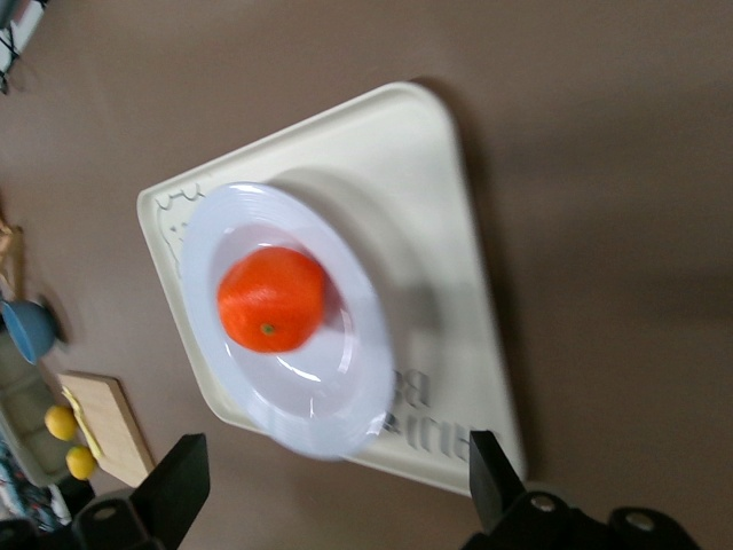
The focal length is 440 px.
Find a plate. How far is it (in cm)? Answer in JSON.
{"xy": [318, 395], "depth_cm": 36.7}
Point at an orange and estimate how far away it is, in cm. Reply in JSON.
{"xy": [270, 291], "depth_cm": 28.0}
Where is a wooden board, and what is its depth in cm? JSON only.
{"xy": [126, 458], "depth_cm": 82.9}
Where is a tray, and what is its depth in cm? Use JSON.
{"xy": [372, 163], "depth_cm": 27.1}
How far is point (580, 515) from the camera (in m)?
0.104
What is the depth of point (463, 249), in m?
0.251
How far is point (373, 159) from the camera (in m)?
0.270
